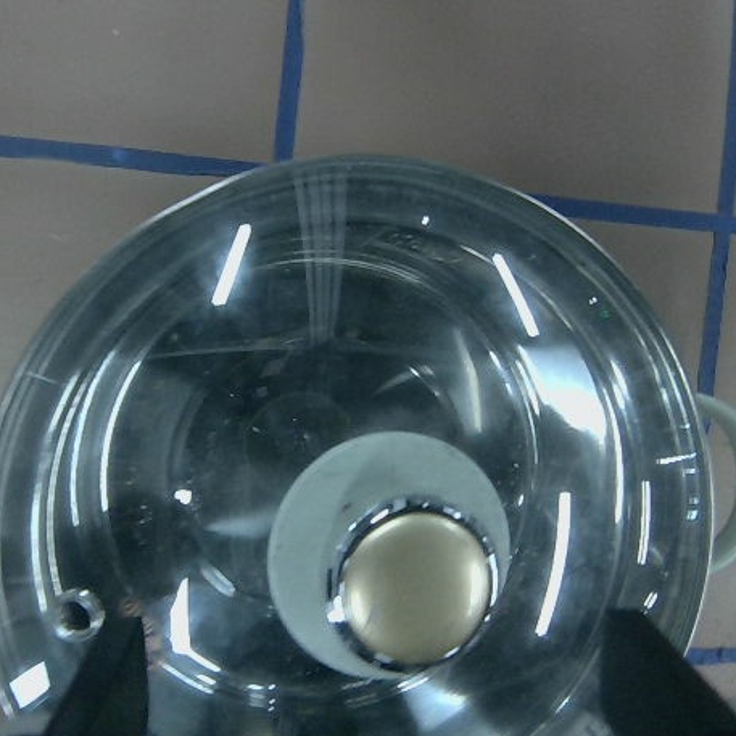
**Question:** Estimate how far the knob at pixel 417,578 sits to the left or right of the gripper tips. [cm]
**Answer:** 1.4 centimeters right.

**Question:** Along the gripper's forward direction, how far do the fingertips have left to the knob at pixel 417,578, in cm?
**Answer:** 2.5 centimeters.

